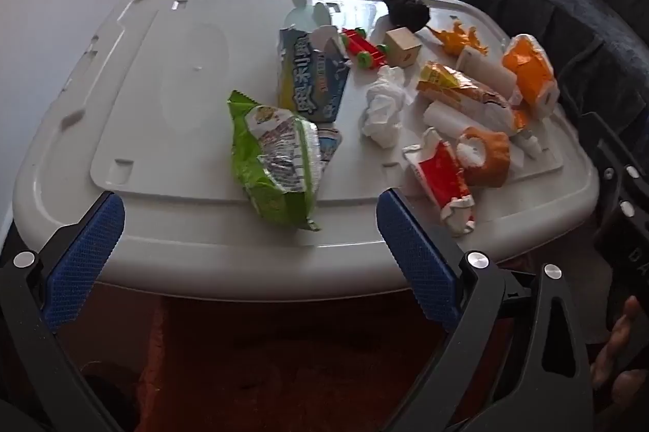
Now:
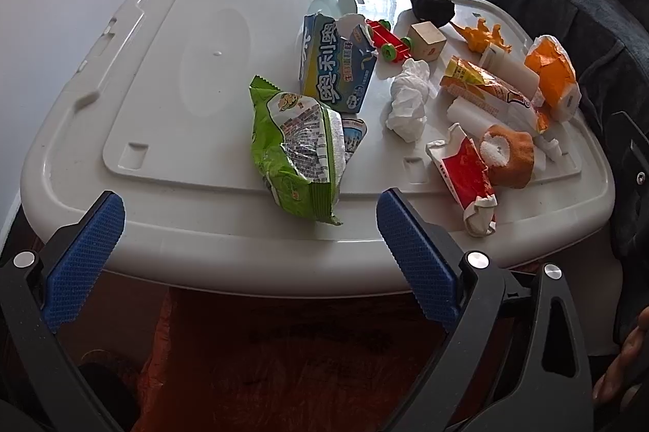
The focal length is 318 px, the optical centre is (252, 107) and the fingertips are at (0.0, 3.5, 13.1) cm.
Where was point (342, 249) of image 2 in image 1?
[323, 253]
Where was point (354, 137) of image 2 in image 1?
[329, 147]
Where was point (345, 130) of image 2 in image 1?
[320, 140]
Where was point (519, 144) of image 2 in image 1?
[495, 144]
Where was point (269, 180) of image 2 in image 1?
[248, 191]
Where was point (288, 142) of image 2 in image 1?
[265, 154]
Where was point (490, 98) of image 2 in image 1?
[466, 100]
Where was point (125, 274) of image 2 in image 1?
[117, 284]
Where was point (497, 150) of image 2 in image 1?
[473, 151]
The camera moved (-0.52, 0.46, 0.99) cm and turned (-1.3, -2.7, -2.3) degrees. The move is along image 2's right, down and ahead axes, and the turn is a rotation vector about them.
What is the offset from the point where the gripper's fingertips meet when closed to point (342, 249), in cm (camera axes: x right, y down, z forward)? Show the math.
Match in image 1: (323, 253)
Lens distortion: too large to triangulate
Depth by eye: about 18.0 cm
Right of the camera: about 5.7 cm
Down from the camera: about 8.9 cm
From the fingertips = (right, down, depth) - fingertips = (5.7, 8.9, 18.0) - (0.0, 3.5, 13.1) = (5.7, 5.4, 4.9) cm
Between the fingers? no
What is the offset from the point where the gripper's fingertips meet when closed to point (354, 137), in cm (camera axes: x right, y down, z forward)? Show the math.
Match in image 1: (329, 147)
Lens distortion: too large to triangulate
Depth by eye: about 20.1 cm
Right of the camera: about 6.7 cm
Down from the camera: about 2.0 cm
From the fingertips = (right, down, depth) - fingertips = (6.7, 2.0, 20.1) - (0.0, 3.5, 13.1) = (6.7, -1.5, 7.0) cm
Between the fingers? no
